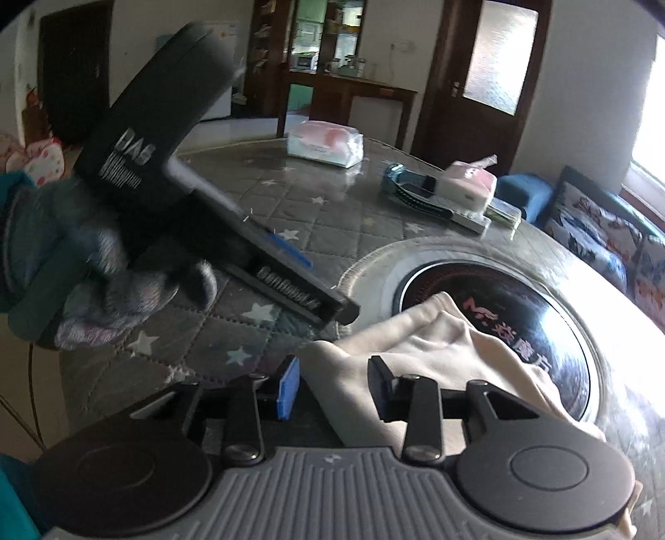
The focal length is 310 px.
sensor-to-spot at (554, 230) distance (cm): 129
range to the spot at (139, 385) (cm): 17
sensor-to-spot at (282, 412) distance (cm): 9
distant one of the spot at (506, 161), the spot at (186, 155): spot at (506, 161)
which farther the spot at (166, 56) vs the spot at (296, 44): spot at (296, 44)
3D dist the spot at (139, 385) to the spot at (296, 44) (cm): 473
